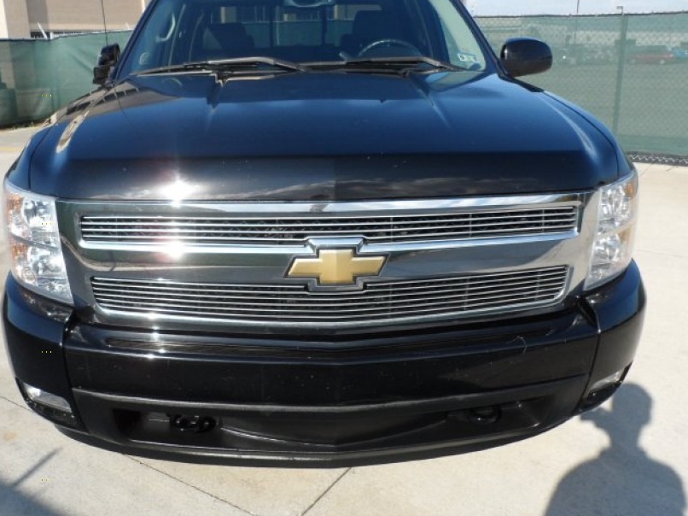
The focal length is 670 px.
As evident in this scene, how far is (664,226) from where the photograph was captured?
5.99 metres

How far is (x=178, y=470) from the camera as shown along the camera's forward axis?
257 cm

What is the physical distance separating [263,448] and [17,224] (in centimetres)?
102

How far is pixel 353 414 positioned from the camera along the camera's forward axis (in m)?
1.92

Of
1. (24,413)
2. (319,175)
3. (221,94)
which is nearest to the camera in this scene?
(319,175)

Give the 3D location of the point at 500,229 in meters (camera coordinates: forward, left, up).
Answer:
(1.92, -0.44, 0.08)

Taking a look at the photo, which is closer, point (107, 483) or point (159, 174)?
point (159, 174)

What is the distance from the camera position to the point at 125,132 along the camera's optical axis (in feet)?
6.61

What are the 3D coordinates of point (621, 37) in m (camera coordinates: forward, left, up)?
(9.64, -3.92, 3.12)

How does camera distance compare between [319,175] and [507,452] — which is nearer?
[319,175]

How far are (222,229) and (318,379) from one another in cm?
50

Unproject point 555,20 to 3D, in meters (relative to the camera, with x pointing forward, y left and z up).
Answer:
(10.11, -3.15, 3.54)

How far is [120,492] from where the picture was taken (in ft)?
7.99

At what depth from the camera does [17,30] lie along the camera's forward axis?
2999 centimetres

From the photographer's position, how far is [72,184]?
1.85 metres

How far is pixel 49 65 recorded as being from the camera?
1490 centimetres

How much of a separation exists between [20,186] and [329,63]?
1470 mm

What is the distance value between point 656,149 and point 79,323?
9.48 meters

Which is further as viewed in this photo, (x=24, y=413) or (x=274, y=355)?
(x=24, y=413)

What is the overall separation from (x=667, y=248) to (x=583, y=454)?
127 inches

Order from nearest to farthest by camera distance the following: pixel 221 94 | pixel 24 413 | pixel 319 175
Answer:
pixel 319 175, pixel 221 94, pixel 24 413

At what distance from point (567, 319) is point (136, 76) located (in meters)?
2.10

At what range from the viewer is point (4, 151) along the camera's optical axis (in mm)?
10812
